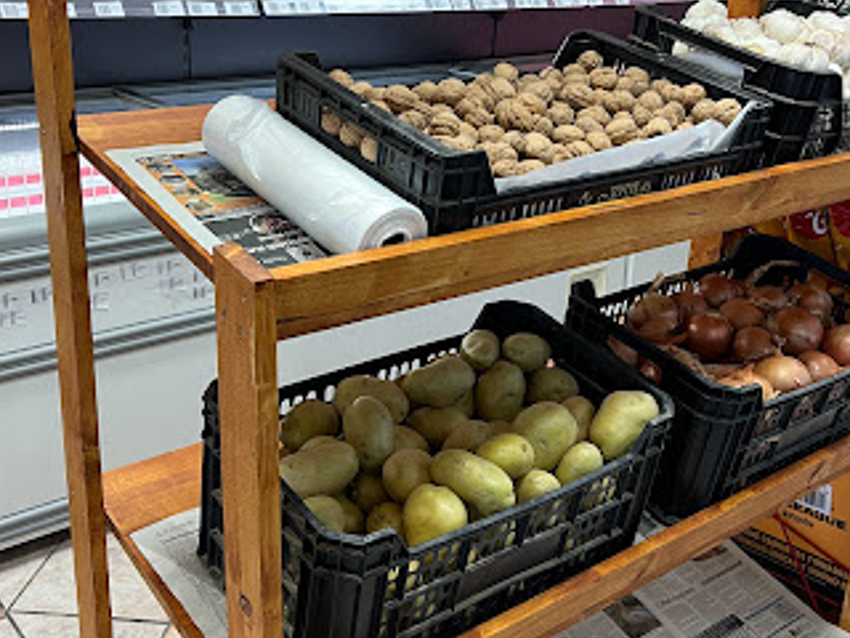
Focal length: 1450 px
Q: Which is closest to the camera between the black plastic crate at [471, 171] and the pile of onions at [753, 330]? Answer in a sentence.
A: The black plastic crate is the nearer one.
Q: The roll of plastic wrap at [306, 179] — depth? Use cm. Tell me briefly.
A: 146 centimetres, roughly.
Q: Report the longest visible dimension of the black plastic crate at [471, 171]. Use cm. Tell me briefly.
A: 49 centimetres or so.
